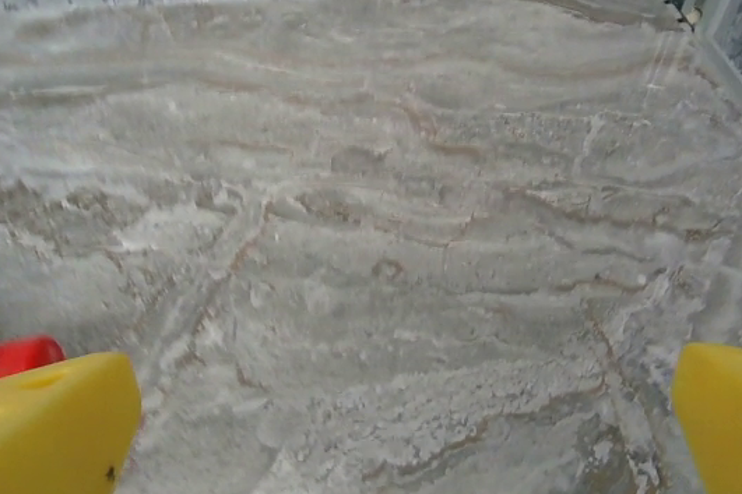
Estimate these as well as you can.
1. How far must the end effector move forward until its tips are level with the red bottle cap seen at 20,357?
A) 8.0 cm
B) 4.3 cm
C) 2.3 cm
D) 14.7 cm
A
2. What's the lateral misalignment of the red bottle cap seen at 20,357 relative to the jaws?
A) 13.9 cm right
B) 13.9 cm left
B
